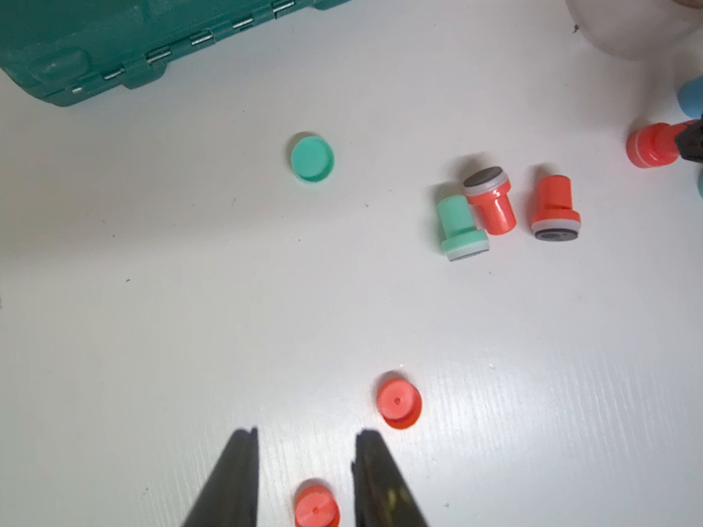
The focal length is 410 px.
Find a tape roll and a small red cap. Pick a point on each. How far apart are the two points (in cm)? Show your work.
Tape roll: pixel (643, 0), depth ~ 23.9 cm
Small red cap: pixel (400, 400), depth ~ 24.6 cm
Gap across the image ~ 26.5 cm
Depth gap = 24.6 - 23.9 = 0.7 cm
Distance = sqrt(gap across the image**2 + depth gap**2) = sqrt(26.5**2 + 0.7**2) = 26.5 cm
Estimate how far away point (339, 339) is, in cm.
24.7
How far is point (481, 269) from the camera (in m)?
0.259
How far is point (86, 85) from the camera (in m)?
0.213
